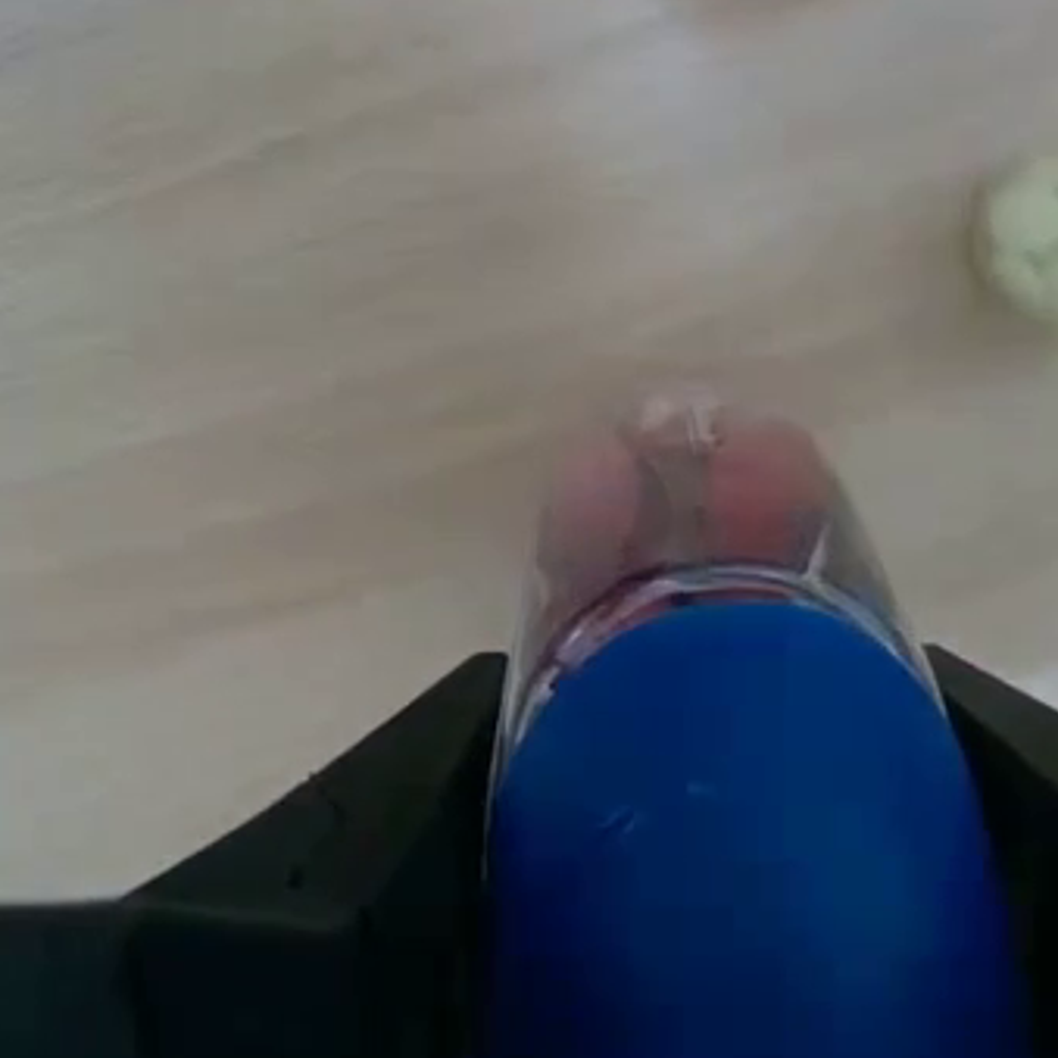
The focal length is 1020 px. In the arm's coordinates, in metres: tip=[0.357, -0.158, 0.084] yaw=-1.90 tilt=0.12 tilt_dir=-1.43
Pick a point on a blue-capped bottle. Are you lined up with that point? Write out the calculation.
Blue-capped bottle: at (725, 734)
Where the gripper would land: (697, 693)
Gap right in the image ≈ -0.005 m (as if seen from straight overhead; perspective puts the point's pixel right of the landing spot)
Gap up in the image ≈ 0.015 m (as if seen from straight overhead; perspective puts the point's pixel below the landing spot)
Image right, in the arm's axes = (cos(yaw), sin(yaw)) = (cos(-1.90), sin(-1.90)) = (-0.323, -0.946)
Image up, in the arm's axes = (-sin(yaw), cos(yaw)) = (0.946, -0.323)
Move = gap right * image right + gap up * image up = -0.005 * (-0.323, -0.946) + 0.015 * (0.946, -0.323) = (0.016, 0.000) m
Goal = tip + move = (0.357, -0.158) + (0.016, 0.000) = (0.373, -0.158) m
Length of the move = sqrt(0.016^2 + 0.000^2) = 0.016 m
Lined up (within 0.02 m)? 0.016 < 0.02, so yes
